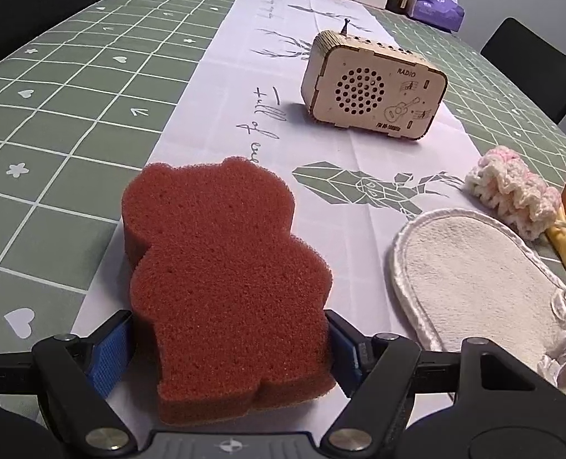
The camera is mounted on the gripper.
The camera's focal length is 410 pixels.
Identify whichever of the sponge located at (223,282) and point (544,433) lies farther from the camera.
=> the sponge located at (223,282)
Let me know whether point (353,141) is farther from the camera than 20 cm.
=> yes
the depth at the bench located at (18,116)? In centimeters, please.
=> around 24.2 cm
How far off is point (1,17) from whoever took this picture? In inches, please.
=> around 12.2 in
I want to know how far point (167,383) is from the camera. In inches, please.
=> around 4.4 in
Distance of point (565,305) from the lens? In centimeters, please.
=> around 22.2 cm
